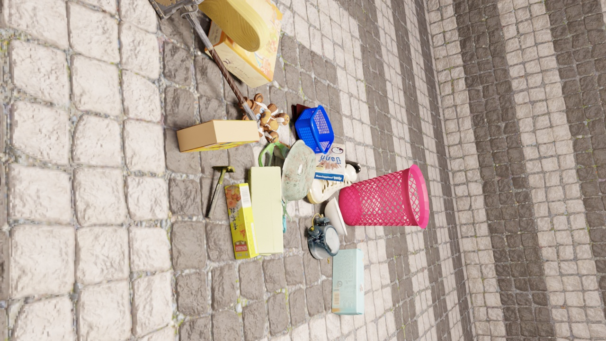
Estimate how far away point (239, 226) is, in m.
0.850
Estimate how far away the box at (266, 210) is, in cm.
92.4
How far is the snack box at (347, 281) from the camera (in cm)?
118.7
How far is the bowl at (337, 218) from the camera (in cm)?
119.3
